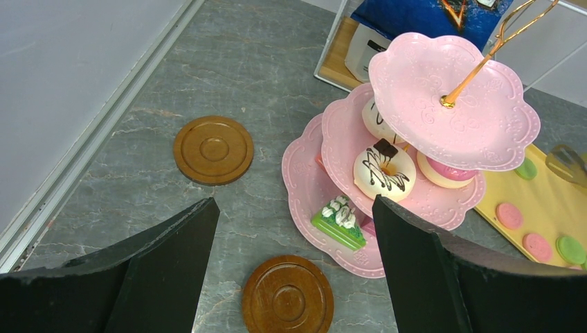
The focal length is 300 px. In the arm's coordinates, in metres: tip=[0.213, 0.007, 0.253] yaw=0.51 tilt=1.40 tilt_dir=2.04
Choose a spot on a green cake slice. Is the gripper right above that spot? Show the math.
Green cake slice: pixel (333, 220)
Spot straight below the gripper: (253, 280)
Error right in the picture ≈ 0.093 m
Error up in the picture ≈ 0.070 m
Picture right, in the arm's axes = (cos(yaw), sin(yaw)) = (cos(0.51), sin(0.51)) = (0.873, 0.488)
Picture up, in the arm's axes = (-sin(yaw), cos(yaw)) = (-0.488, 0.873)
Move = error right × picture right + error up × picture up = 0.093 × (0.873, 0.488) + 0.070 × (-0.488, 0.873) = (0.047, 0.106) m
Goal = tip + move = (0.213, 0.007) + (0.047, 0.106) = (0.260, 0.113) m
Distance to move = √(0.047² + 0.106²) = 0.116 m
Lined up (within 0.02 m)? 0.116 ≥ 0.02, so no
